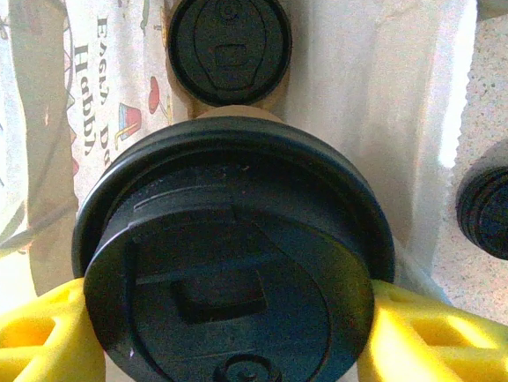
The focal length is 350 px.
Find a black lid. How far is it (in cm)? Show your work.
Location: (229, 46)
Opposite edges: (168, 41), (290, 41)
Apparent size = 290 - 168 = 122 px
Actual size ≈ 8.4 cm
Distance = focal length * actual size / apparent size = 350 * 8.4 / 122 = 24.1 cm
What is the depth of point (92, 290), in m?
0.08
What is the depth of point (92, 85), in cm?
15.9
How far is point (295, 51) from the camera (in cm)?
25.4
